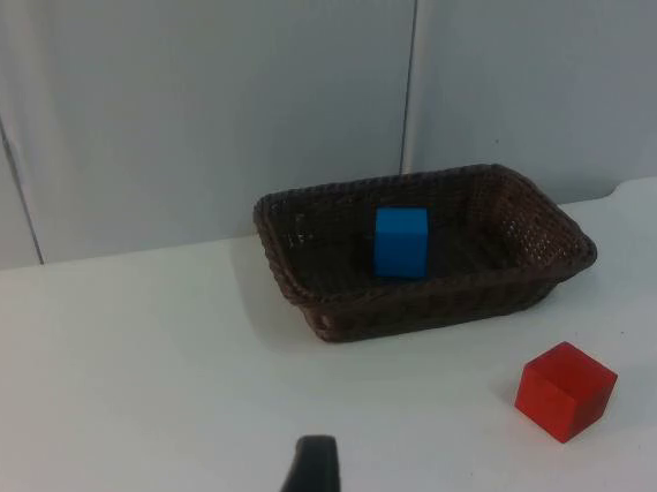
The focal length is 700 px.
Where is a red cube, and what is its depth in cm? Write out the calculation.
Pixel: (565, 391)
Endpoints: (525, 367), (601, 415)
Apparent size = √((601 − 525)² + (415 − 367)²) = 90 px
True size ≈ 7.4 cm
Depth = focal length × true size ÷ apparent size = 700 × 7.4 ÷ 90 = 57.6 cm
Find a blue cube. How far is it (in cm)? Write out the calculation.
Pixel: (400, 241)
Endpoints: (374, 243), (428, 243)
Apparent size = 428 − 374 = 54 px
True size ≈ 5.0 cm
Depth = focal length × true size ÷ apparent size = 700 × 5.0 ÷ 54 = 64.8 cm
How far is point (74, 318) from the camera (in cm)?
68.1
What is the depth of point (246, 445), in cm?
55.7
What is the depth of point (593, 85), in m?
0.78
